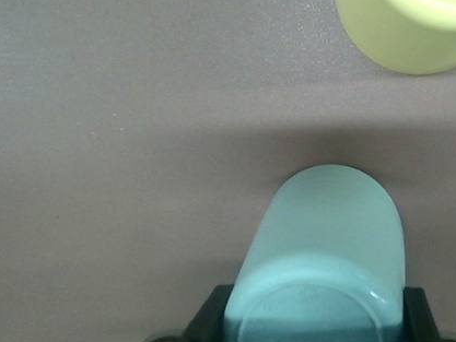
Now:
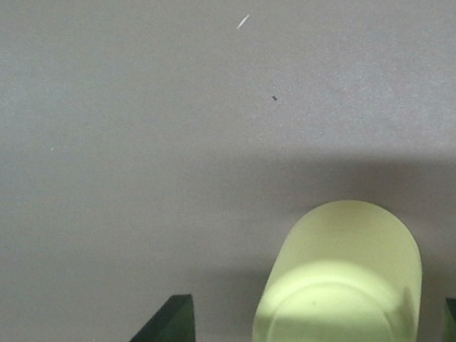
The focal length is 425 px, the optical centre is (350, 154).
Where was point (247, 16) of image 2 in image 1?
out of view
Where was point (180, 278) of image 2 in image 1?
[214, 21]
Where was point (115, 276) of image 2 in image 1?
[133, 30]
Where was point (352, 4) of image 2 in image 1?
out of view
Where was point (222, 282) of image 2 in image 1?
[265, 20]
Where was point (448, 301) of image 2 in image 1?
on the gripper
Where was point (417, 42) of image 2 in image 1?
out of view
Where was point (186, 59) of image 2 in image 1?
out of view
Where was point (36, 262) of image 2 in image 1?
[31, 24]
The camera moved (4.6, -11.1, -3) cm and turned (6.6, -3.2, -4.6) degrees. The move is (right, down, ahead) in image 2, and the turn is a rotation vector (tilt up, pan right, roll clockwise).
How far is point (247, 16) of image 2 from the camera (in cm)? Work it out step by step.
Match in image 1: out of view, so can't triangulate
Depth by eye ≈ 22.4 cm
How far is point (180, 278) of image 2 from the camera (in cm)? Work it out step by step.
Match in image 1: (214, 21)
Lens distortion: small
With the camera's turn undone = (214, 21) rotated by (-6.6, 3.2, 4.6) degrees = (252, 66)
Disparity in y = 66 − 278 = -212 px
Pixels from centre = 66 − 154 = -88 px
Depth = (focal length × move down − pixels from centre × move ahead) / disparity = (425 × (-11.1) − (-88) × (-3)) / (-212) = (-4717.5 − 264) / (-212) = -4981.5 / (-212) = 23.5 cm
